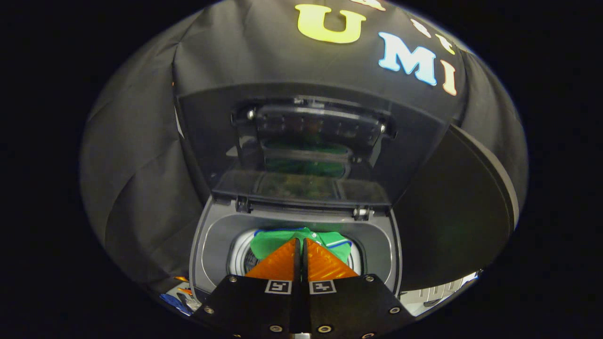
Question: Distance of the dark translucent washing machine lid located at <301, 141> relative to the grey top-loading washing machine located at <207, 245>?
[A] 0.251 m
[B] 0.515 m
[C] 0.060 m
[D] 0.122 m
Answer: A

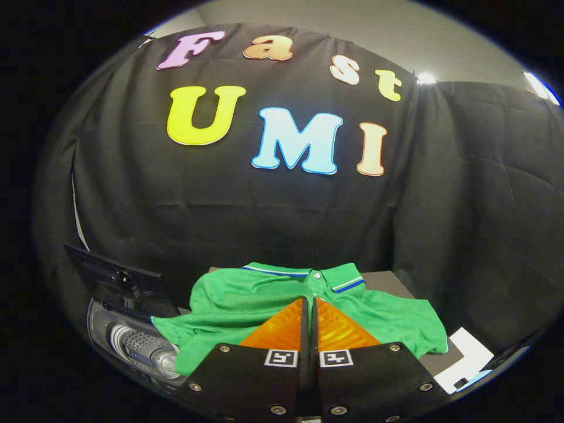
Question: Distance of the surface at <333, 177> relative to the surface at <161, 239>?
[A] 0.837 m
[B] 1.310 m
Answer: A

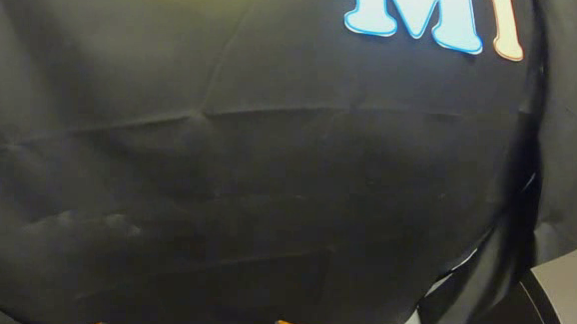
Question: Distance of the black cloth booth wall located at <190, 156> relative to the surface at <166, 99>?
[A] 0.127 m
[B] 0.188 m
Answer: A

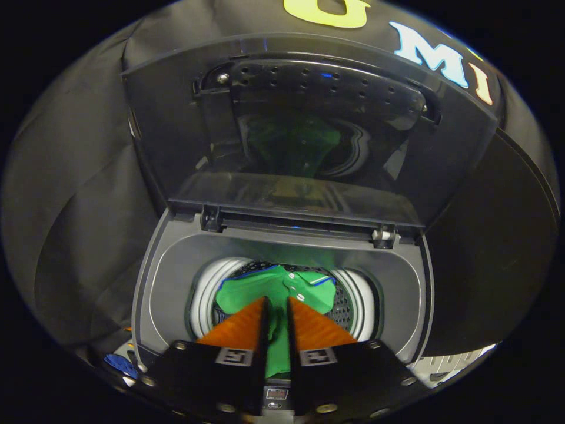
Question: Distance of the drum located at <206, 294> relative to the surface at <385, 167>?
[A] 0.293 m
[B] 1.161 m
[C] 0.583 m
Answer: A

